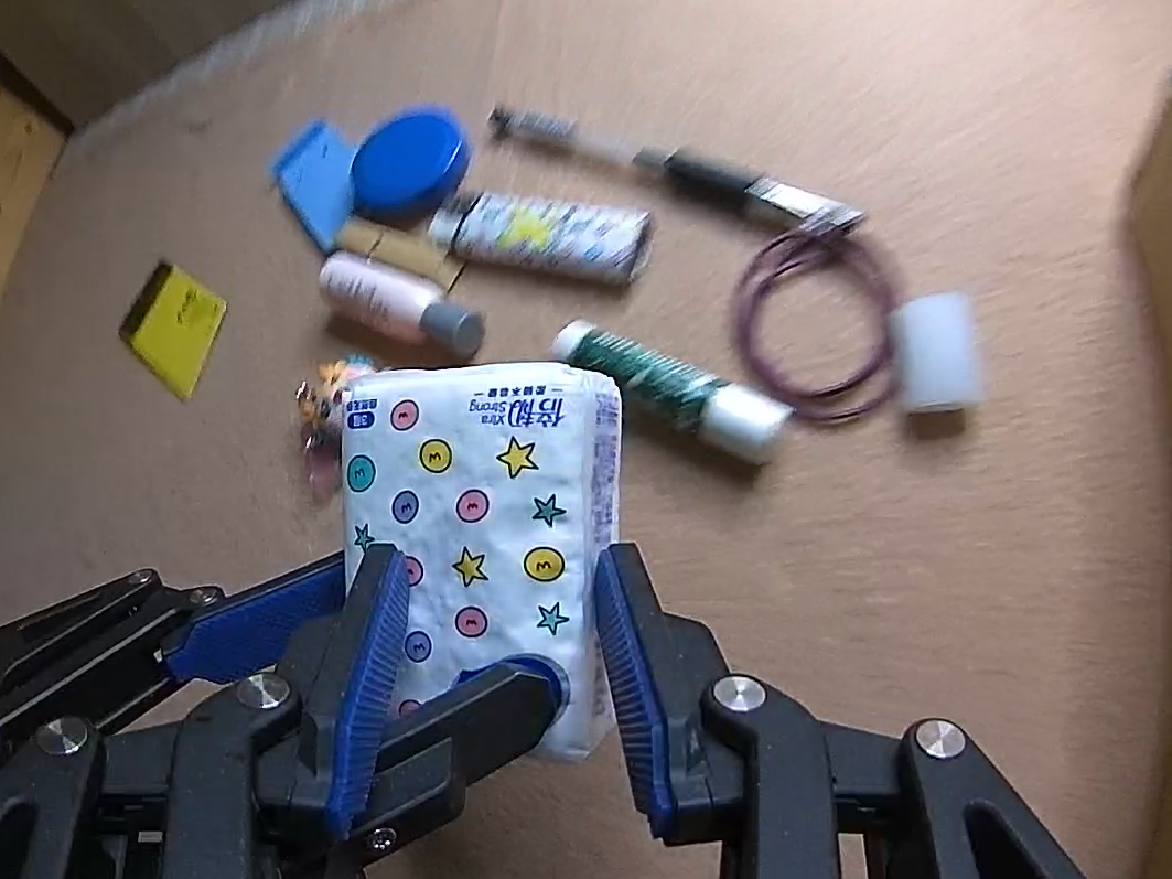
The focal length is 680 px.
Is the blue cap at pixel (412,162) small enough across to fit a 29mm opening? -> No.
closer to camera: the green-and-white tube at pixel (730,416) or the blue cap at pixel (412,162)? -> Should be the green-and-white tube.
